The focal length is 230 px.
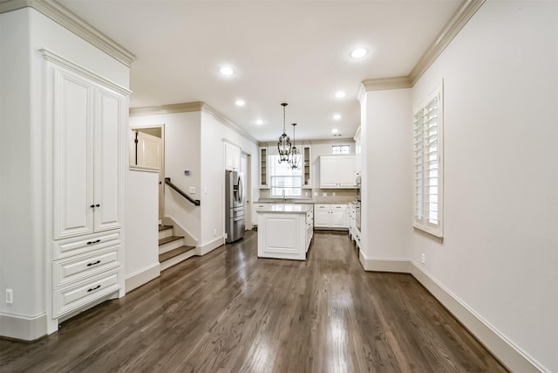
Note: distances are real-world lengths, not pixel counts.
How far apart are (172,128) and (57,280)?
3.15m

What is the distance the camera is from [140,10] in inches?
83.2

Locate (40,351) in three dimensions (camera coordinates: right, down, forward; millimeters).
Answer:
(-1801, 1245, 1756)

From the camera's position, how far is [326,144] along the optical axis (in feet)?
25.2

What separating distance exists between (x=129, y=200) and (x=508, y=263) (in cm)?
367

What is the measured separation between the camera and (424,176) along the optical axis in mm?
2951

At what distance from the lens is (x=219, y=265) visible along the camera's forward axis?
149 inches

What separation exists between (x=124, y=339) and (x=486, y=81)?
11.7 ft

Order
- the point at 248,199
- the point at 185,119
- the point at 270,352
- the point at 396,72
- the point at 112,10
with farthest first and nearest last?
1. the point at 248,199
2. the point at 185,119
3. the point at 396,72
4. the point at 112,10
5. the point at 270,352

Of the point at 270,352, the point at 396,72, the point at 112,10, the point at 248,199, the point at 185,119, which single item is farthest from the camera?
the point at 248,199

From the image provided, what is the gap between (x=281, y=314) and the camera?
7.55 feet

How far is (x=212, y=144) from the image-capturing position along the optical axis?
480cm

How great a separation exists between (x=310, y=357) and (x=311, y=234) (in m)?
4.19

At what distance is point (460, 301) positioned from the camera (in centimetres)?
214

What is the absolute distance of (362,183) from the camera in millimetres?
3830

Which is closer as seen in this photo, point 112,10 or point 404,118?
point 112,10

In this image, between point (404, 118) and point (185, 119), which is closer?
point (404, 118)

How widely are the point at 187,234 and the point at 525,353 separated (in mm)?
4399

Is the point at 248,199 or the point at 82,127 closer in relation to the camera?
the point at 82,127

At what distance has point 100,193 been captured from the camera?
2.42 metres

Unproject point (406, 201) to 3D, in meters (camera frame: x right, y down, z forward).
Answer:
(1.86, 0.22, 3.39)

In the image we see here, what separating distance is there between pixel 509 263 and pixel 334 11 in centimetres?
242

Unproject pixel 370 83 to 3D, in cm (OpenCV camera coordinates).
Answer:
(137, -153, 345)
